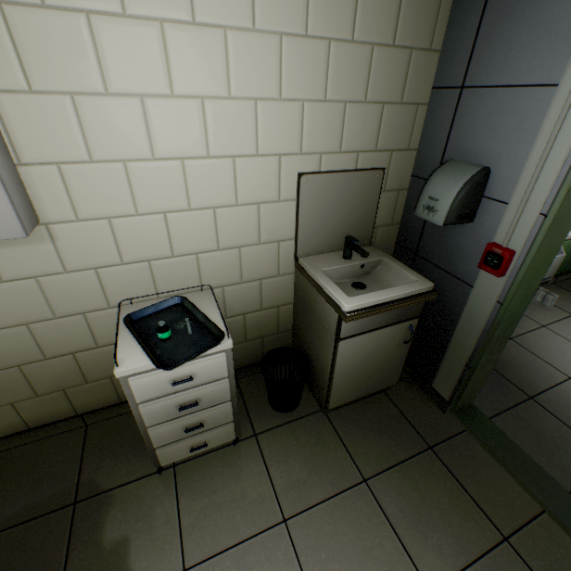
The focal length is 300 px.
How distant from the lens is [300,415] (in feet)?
6.73

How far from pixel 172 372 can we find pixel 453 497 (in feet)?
5.49

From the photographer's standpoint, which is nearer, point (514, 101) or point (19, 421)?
point (514, 101)

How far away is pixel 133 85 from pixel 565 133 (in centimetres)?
178

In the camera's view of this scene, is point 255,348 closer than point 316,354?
No

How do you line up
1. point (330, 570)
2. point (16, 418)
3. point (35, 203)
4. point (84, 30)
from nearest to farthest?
1. point (84, 30)
2. point (35, 203)
3. point (330, 570)
4. point (16, 418)

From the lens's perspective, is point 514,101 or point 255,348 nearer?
point 514,101

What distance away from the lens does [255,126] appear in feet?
4.82

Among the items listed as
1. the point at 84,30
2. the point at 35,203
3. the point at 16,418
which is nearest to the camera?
the point at 84,30

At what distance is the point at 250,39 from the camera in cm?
129

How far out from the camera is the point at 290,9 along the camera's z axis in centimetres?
129

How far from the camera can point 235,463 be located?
1780 mm

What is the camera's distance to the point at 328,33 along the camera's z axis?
4.55 feet

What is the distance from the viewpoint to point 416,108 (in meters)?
1.76

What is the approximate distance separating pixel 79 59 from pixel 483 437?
2.87 meters

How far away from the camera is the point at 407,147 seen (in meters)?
1.87

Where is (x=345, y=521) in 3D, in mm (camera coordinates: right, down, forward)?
(312, 1229, 1541)

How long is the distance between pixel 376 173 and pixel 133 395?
1820mm

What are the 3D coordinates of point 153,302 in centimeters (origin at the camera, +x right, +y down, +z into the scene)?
(-74, 10, 167)

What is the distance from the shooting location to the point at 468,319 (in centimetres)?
178

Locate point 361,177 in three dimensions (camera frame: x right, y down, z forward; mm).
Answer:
(476, -671, 1837)

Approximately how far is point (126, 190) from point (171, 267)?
0.45m

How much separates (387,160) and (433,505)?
6.59ft
